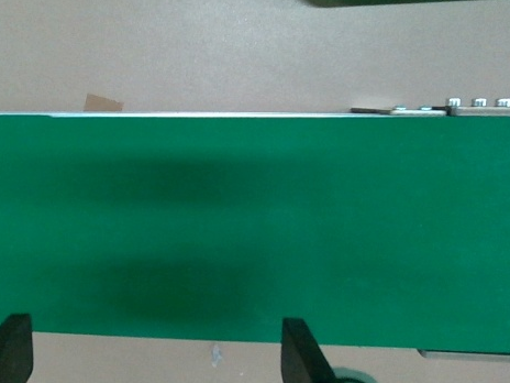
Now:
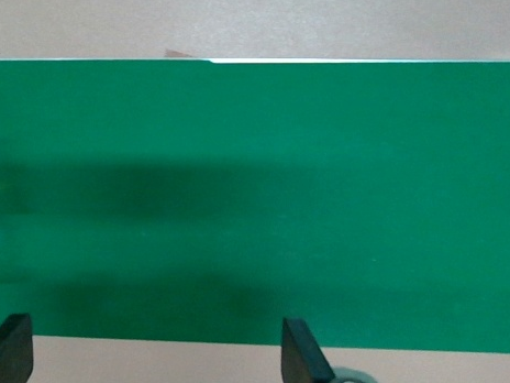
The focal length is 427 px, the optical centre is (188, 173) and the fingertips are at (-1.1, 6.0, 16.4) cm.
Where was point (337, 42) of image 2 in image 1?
[228, 87]
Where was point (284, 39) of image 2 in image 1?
[184, 84]
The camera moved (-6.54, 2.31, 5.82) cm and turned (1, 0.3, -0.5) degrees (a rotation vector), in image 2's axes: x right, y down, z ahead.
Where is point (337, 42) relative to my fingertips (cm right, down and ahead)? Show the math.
Match in image 1: (228, 87)
Lens distortion: small
Without the rotation = (228, 87) rotated by (-1, -0.3, 0.5) degrees = (226, 95)
Shift in x = 226 − 337 = -111 px
Pixels from centre = 226 − 188 = 38 px
Depth = (focal length × move right − pixels from centre × move ahead) ÷ shift = (427 × (-6.54) − 38 × 5.82) ÷ (-111) = (-2792.58 − 221.16) ÷ (-111) = -3013.74 ÷ (-111) = 27.2 cm
Right of the camera ≈ 9.6 cm
Down from the camera ≈ -8.4 cm
Offset = (right, down, depth) − fingertips = (9.6, -8.4, 27.2) − (-1.1, 6.0, 16.4) = (10.7, -14.4, 10.8) cm
Between the fingers? no
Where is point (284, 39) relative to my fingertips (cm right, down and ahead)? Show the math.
Match in image 1: (184, 84)
Lens distortion: small
Without the rotation = (184, 84) rotated by (-1, -0.3, 0.5) degrees = (183, 92)
Shift in x = 183 − 284 = -101 px
Pixels from centre = 183 − 188 = -5 px
Depth = (focal length × move right − pixels from centre × move ahead) ÷ shift = (427 × (-6.54) − (-5) × 5.82) ÷ (-101) = (-2792.58 − (-29.1)) ÷ (-101) = -2763.48 ÷ (-101) = 27.4 cm
Right of the camera = (x − centre x) × depth ÷ focal length = (284 − 188) × 27.4 ÷ 427 = 6.2 cm
Down from the camera = (y − centre y) × depth ÷ focal length = (39 − 173) × 27.4 ÷ 427 = -8.6 cm
Offset = (right, down, depth) − fingertips = (6.2, -8.6, 27.4) − (-1.1, 6.0, 16.4) = (7.3, -14.6, 11.0) cm
Between the fingers? no
